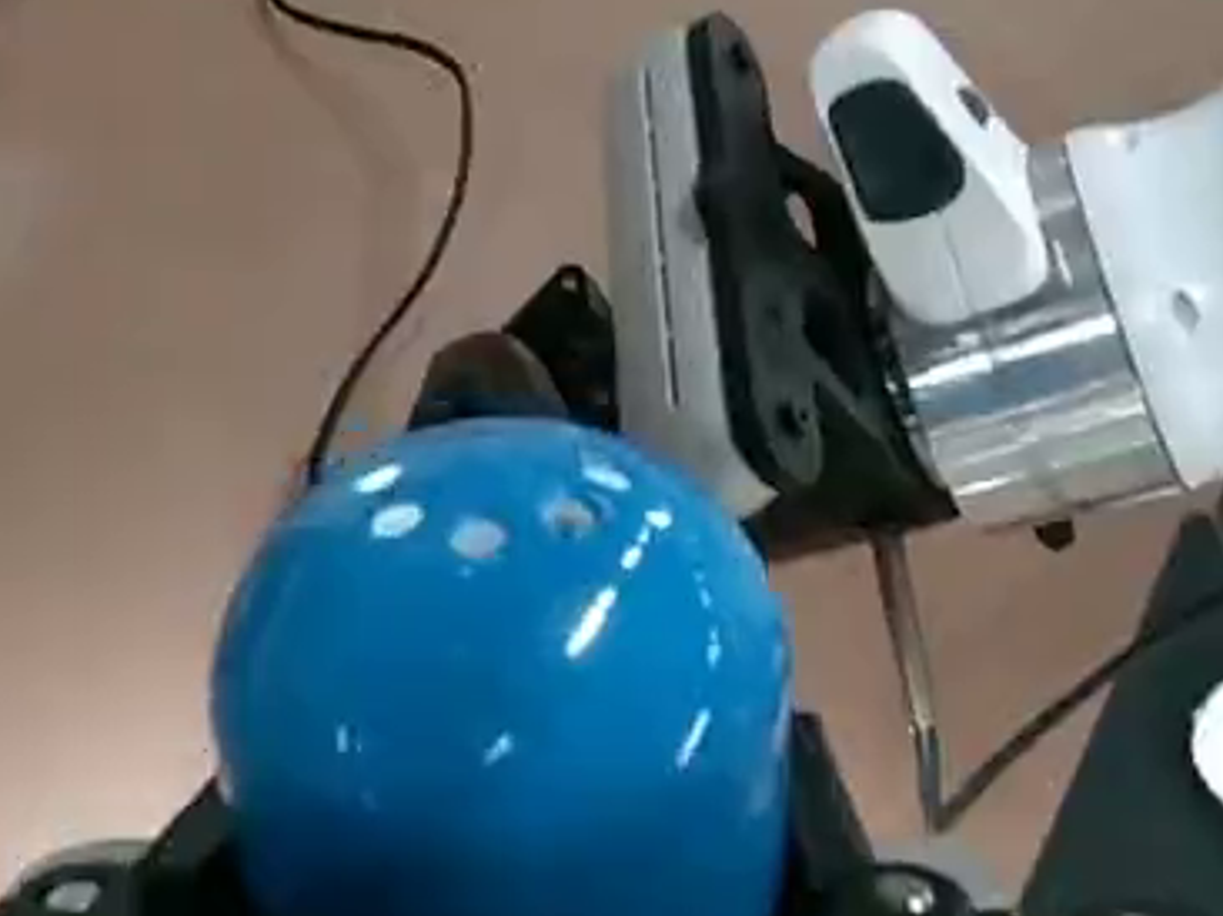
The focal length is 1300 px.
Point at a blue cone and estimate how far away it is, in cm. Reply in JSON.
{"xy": [506, 700], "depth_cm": 10.6}
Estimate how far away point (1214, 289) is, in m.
0.261
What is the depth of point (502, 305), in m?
0.489
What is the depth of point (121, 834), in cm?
38.2
